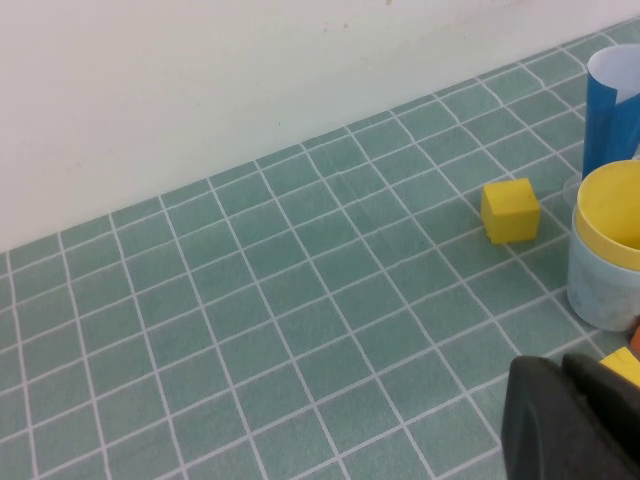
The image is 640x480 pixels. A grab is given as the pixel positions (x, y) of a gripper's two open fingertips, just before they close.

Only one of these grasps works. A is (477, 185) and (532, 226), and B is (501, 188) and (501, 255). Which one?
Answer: B

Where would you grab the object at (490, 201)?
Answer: [[468, 221], [546, 219]]

